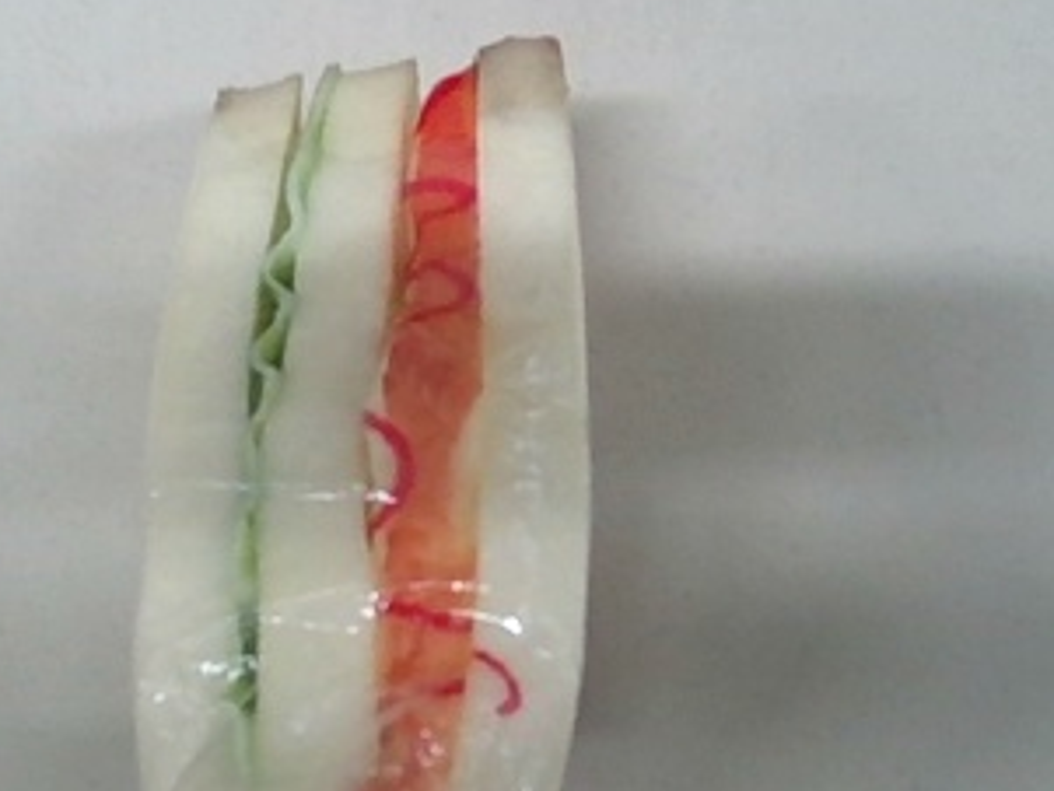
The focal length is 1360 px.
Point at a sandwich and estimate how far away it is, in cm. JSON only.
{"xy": [365, 579], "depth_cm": 14.3}
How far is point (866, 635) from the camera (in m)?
0.238
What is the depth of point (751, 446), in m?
0.229
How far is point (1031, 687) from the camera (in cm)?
24.2
